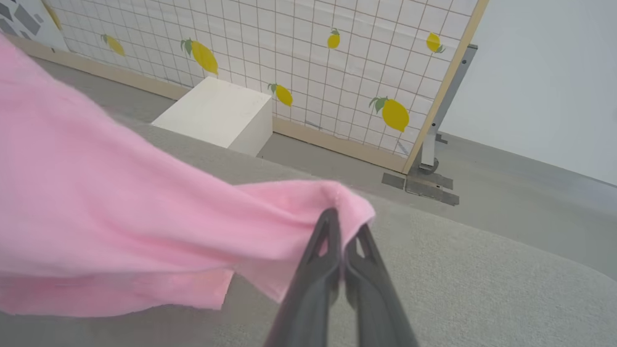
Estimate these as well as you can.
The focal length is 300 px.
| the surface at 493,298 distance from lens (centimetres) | 33 |
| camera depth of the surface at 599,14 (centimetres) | 64 |
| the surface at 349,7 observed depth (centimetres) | 69 |
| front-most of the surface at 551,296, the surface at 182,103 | surface at 551,296 |
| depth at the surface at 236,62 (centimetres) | 90 |
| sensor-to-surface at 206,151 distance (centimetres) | 47 |
